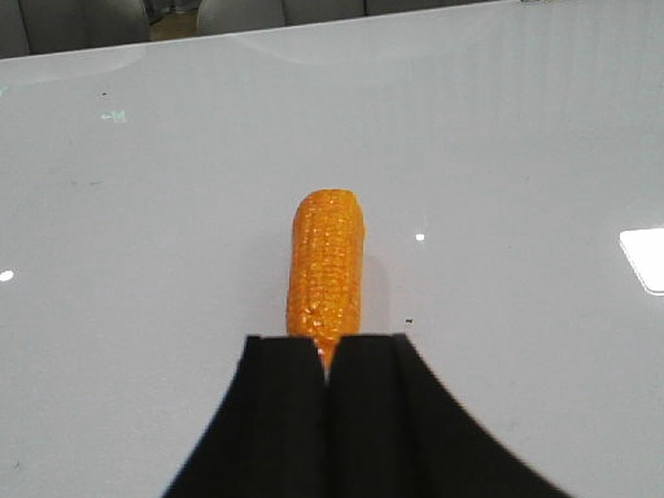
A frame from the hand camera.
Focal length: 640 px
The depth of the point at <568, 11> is 74 cm.
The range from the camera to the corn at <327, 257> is 34 cm.
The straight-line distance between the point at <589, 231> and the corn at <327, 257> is 18 cm.
